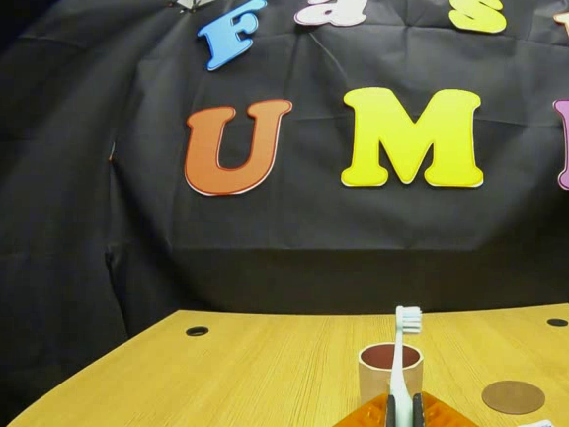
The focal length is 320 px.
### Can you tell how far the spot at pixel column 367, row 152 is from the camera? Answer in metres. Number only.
0.707

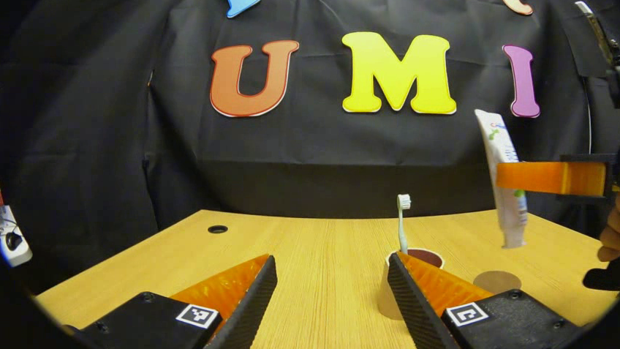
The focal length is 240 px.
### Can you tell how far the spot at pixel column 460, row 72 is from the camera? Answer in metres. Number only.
0.537

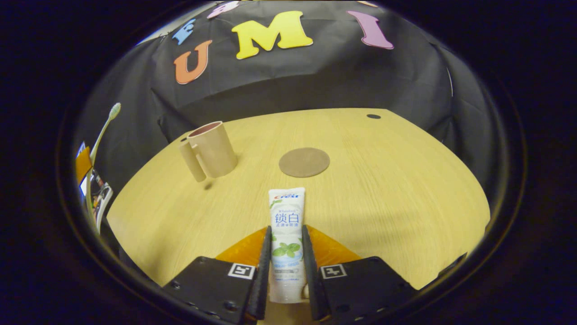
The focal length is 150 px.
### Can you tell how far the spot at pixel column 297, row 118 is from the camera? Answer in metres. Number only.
0.508

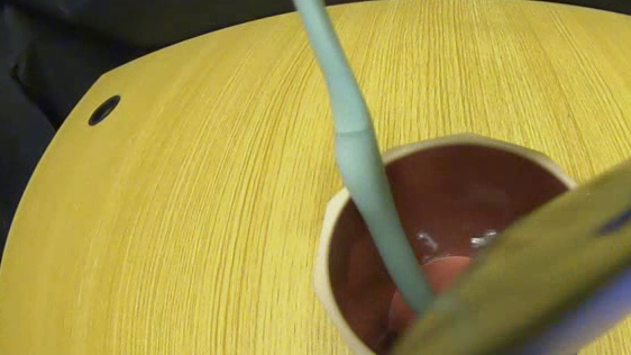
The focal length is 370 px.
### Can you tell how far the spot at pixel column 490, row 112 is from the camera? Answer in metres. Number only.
0.224

